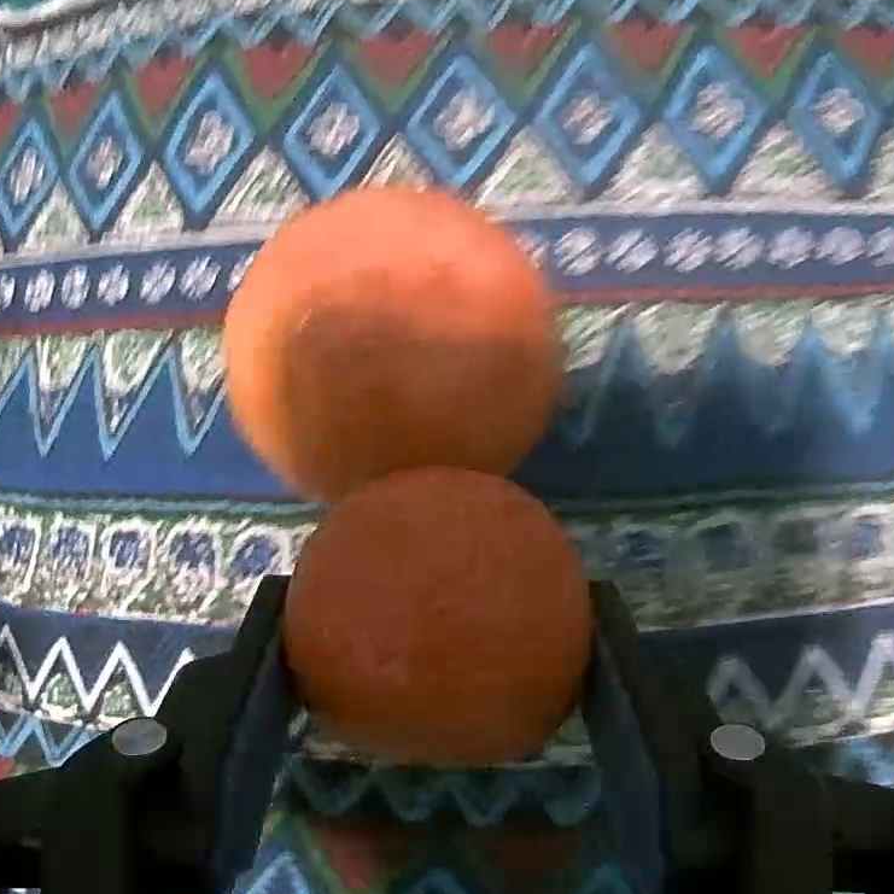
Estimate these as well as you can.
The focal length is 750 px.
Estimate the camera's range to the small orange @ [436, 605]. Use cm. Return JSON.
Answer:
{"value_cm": 9.0}
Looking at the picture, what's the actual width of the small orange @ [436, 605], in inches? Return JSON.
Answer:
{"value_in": 1.6}
